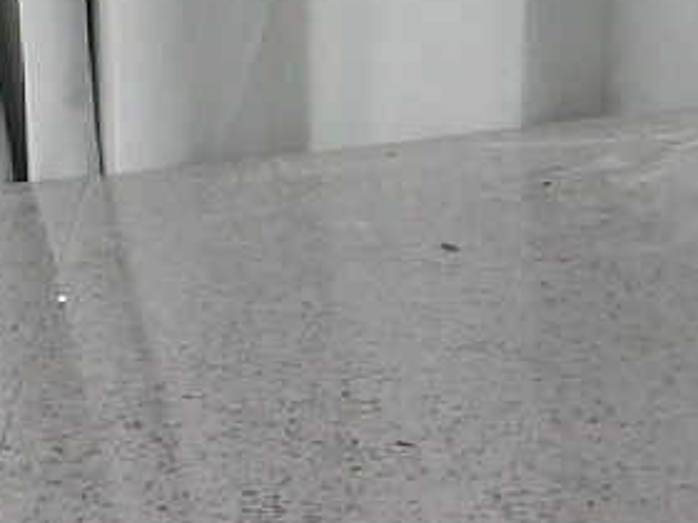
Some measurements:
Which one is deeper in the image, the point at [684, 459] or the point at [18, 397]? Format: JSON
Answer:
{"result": "point at [18, 397]"}
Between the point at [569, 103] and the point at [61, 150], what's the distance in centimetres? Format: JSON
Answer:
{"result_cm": 28.8}
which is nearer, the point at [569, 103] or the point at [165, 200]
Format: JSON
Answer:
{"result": "point at [165, 200]"}
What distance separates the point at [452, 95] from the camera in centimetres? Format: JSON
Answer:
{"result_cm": 70.5}
